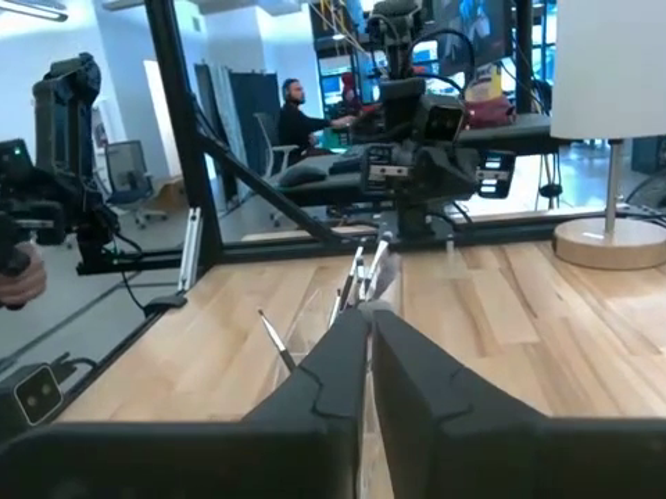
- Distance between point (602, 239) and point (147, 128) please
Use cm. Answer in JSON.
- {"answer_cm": 501.8}
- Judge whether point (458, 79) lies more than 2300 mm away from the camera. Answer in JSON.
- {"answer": false}
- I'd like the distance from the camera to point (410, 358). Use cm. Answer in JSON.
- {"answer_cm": 7.9}
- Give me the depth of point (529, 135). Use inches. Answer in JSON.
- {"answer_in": 39.3}
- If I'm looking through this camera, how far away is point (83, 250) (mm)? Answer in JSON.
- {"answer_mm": 832}
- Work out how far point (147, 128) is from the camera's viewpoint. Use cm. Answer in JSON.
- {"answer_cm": 483.5}
